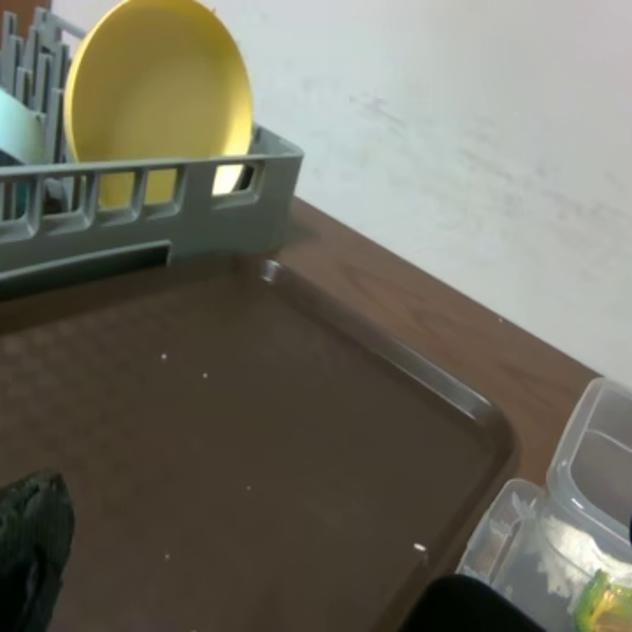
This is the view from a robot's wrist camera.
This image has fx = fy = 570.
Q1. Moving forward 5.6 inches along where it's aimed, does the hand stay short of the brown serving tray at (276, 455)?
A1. yes

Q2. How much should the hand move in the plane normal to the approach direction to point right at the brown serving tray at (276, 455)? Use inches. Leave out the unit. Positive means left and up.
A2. [1.6, -5.8]

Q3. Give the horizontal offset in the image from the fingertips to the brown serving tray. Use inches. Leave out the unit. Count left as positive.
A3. 1.6

